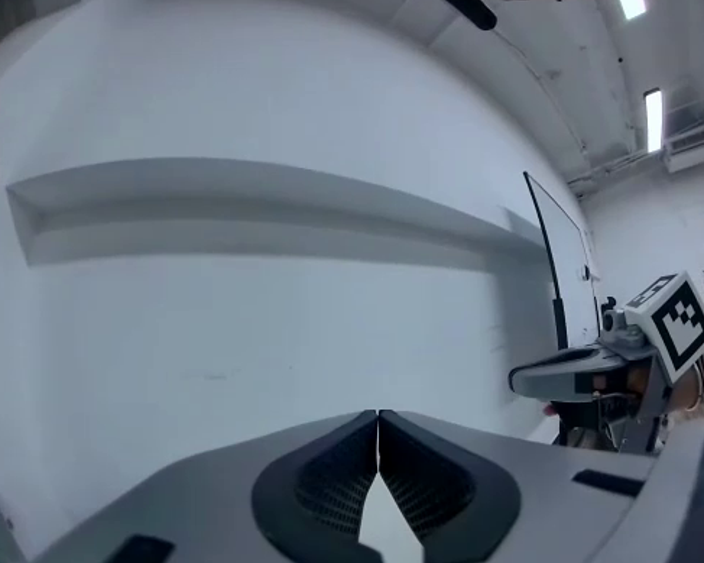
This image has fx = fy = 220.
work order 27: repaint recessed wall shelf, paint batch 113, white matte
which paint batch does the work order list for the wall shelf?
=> the work order lists paint batch 113.
Let me know the depth of the spot at pixel (301, 109). I need it in centimetres. Number only.
=> 52.5
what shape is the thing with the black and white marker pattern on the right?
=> it's shaped like a cube.
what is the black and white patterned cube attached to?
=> it's on top of the grey handheld device at the right.
What's the range from the camera to the long ledge @ (272, 203) (centimetres)? Number only.
=> 61.2
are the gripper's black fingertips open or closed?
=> closed, tips touching
